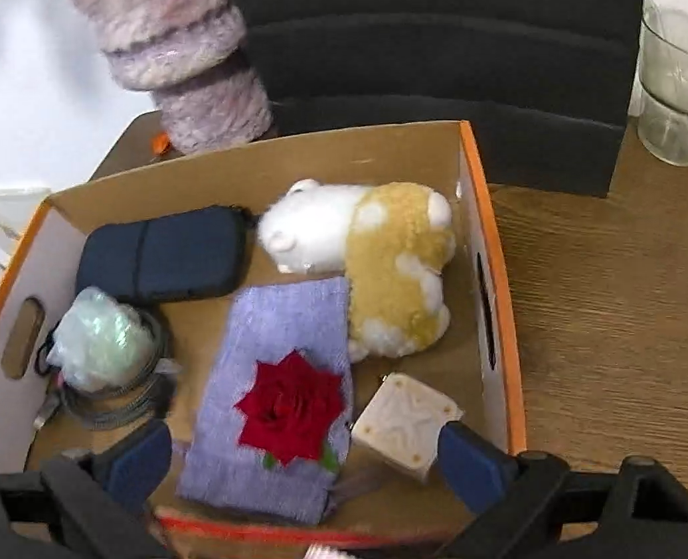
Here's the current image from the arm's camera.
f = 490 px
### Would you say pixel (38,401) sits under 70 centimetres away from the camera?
yes

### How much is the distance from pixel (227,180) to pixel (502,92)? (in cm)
about 19.2 centimetres

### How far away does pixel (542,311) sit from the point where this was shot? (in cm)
about 28.1 centimetres

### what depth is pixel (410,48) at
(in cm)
about 28.7 centimetres

